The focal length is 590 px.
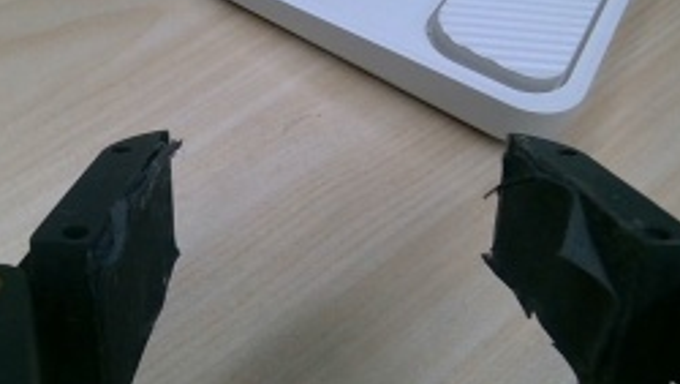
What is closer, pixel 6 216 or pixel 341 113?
pixel 6 216

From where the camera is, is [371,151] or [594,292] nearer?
[594,292]

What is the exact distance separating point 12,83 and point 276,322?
100mm

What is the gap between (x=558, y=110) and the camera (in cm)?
16.0

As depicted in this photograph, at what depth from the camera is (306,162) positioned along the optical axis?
6.16 inches

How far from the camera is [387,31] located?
0.542ft

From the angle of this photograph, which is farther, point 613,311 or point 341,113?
point 341,113

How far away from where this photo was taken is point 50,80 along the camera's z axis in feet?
0.517

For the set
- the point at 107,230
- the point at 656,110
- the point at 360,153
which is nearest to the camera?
the point at 107,230

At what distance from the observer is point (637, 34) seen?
201 millimetres

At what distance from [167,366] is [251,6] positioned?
107 mm

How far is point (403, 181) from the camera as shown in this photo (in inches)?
6.20

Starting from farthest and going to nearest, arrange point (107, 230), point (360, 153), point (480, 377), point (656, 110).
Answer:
point (656, 110) → point (360, 153) → point (480, 377) → point (107, 230)

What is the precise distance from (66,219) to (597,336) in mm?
68

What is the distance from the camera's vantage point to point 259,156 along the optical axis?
155mm

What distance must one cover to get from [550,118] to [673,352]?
0.094 metres

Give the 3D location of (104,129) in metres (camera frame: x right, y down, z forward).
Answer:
(-0.063, -0.017, 0.152)

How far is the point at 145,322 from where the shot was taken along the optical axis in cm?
8.4

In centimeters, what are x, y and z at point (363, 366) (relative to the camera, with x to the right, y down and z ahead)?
(0.5, 3.7, 13.2)

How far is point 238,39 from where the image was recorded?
0.575ft

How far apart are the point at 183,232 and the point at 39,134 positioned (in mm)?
49

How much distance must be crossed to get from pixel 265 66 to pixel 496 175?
7.2 centimetres

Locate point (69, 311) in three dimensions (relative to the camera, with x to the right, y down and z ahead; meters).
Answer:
(-0.032, 0.014, 0.068)
